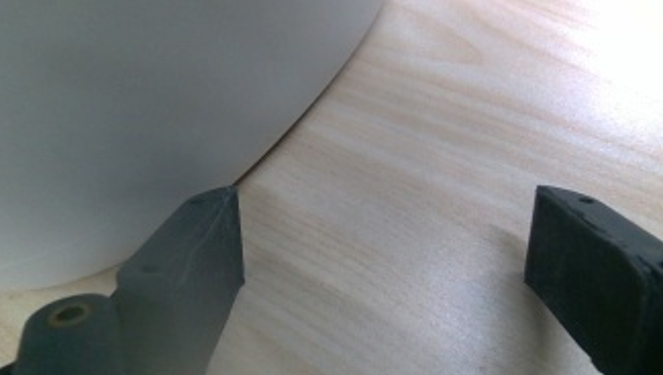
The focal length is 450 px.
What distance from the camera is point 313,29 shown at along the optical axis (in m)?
0.123

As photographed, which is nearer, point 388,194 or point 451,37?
point 388,194

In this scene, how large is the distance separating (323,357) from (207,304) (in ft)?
0.121

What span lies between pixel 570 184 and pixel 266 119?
0.087 meters

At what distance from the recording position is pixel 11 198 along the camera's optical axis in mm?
91

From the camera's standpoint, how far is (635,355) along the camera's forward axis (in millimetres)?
63

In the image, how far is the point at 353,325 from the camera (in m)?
0.104

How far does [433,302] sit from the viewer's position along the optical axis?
0.347ft

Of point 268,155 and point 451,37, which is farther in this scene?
point 451,37

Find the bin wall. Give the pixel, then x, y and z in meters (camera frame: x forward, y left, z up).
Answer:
(107, 76), at (0.087, 0.043, 0.022)

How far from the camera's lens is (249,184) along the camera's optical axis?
124mm

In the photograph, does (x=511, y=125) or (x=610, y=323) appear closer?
(x=610, y=323)

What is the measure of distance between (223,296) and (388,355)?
41mm

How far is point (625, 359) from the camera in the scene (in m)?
0.064

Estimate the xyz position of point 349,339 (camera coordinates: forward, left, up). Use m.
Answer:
(0.103, -0.004, -0.035)

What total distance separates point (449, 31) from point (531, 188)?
64 millimetres

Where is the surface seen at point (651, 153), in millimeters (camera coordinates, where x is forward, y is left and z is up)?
(124, -92, 10)

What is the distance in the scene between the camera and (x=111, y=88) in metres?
0.089
